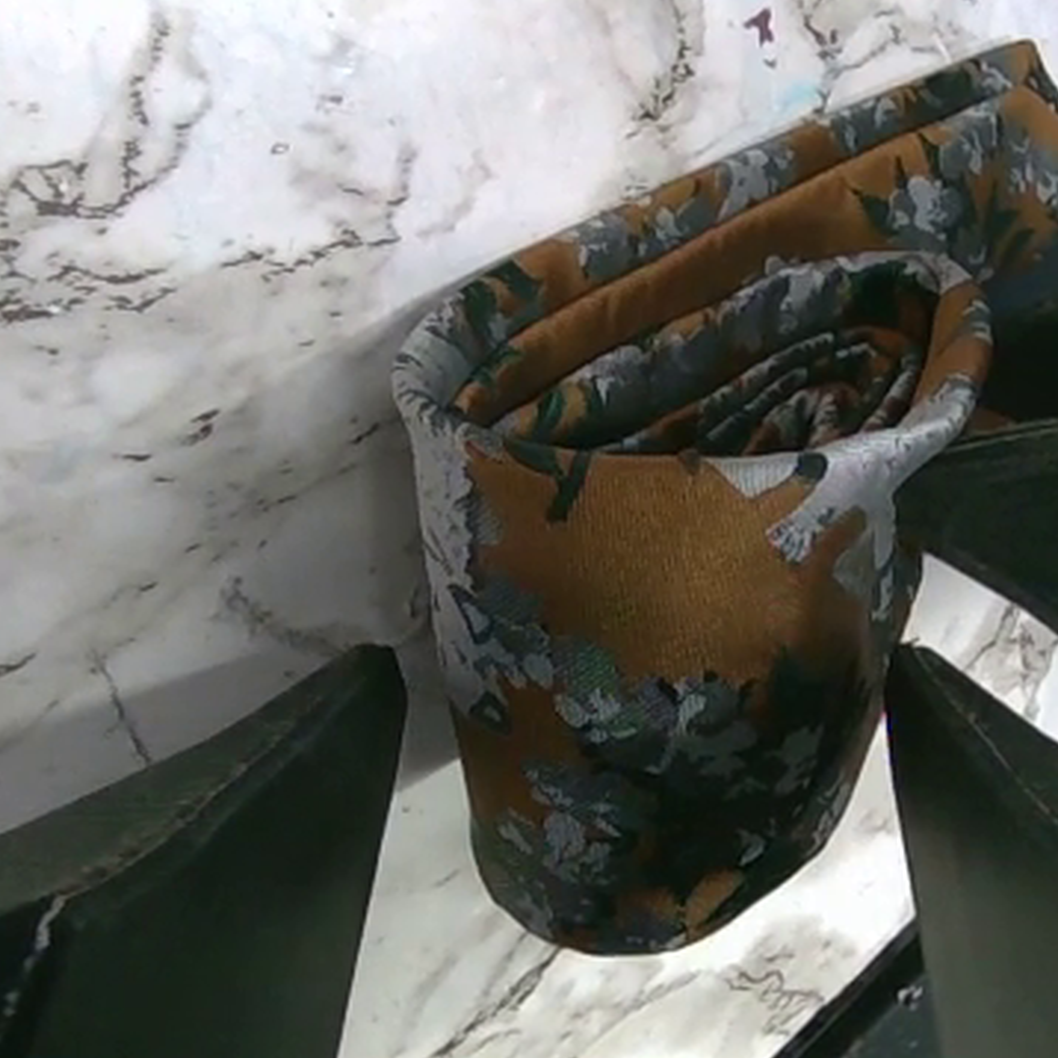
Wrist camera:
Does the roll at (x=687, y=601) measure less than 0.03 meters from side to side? nope
